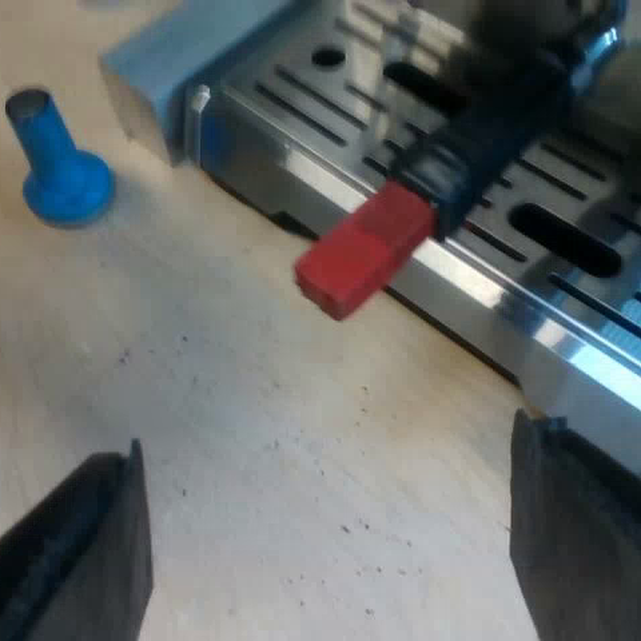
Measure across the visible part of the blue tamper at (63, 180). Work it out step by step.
Real span ~ 7.8 cm
Edges: (5, 108), (96, 220)
Span in pixels = sqrt((96 - 5)**2 + (220 - 108)**2) = 144 px
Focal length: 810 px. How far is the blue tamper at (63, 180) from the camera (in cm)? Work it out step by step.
Depth = focal length * real span / span in pixels = 810 * 7.8 / 144 = 43.9 cm
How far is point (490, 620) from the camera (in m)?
0.346
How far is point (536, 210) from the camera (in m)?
0.398
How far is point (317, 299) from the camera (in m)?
0.264
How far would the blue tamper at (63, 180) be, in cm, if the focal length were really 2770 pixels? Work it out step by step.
Depth = focal length * real span / span in pixels = 2770 * 7.8 / 144 = 150.0 cm
